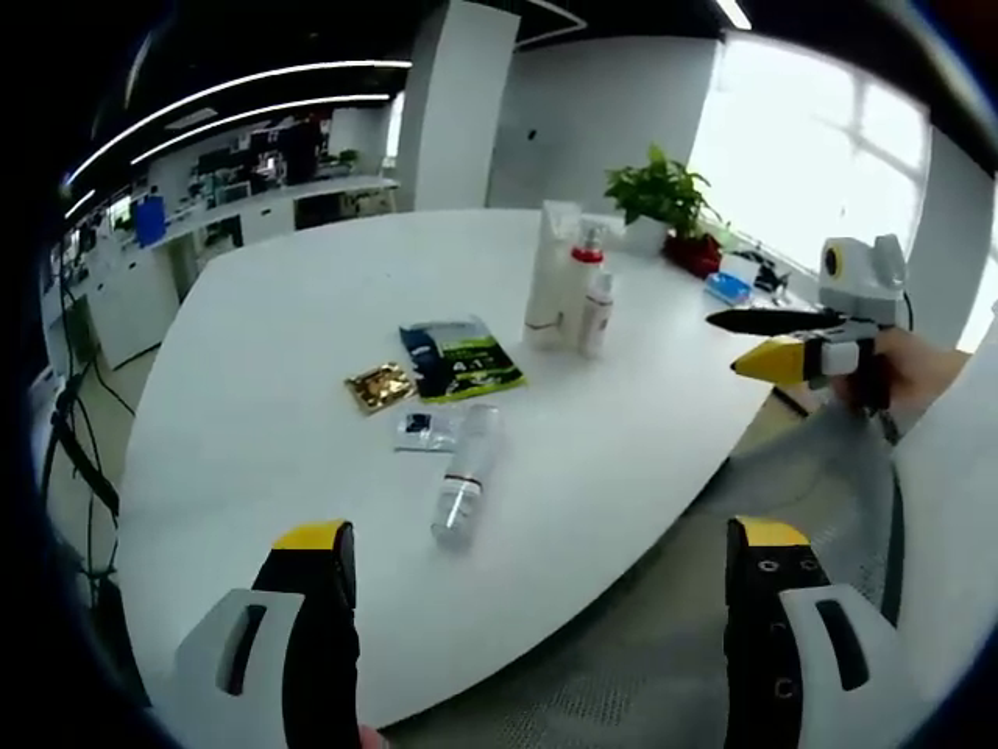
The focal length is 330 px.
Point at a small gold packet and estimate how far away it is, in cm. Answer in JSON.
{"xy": [385, 383], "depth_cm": 32.8}
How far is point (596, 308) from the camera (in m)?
0.378
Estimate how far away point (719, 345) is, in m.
0.546
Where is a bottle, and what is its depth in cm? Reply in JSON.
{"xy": [470, 468], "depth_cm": 23.4}
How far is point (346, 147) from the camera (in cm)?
380.1
